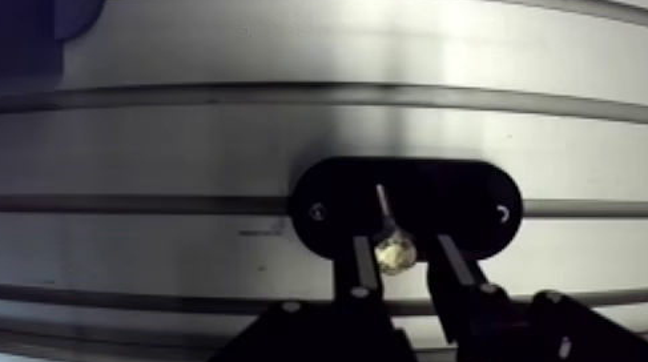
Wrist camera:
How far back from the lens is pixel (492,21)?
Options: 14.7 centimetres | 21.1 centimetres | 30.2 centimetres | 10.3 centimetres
21.1 centimetres

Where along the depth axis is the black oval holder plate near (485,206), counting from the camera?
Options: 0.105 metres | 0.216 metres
0.216 metres

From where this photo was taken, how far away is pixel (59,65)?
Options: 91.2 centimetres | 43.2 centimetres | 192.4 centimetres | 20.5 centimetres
20.5 centimetres

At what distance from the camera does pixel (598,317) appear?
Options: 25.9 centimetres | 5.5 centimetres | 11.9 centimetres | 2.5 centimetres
11.9 centimetres

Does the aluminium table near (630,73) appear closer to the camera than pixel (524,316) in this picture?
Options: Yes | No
No

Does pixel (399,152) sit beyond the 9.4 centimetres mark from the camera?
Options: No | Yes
Yes

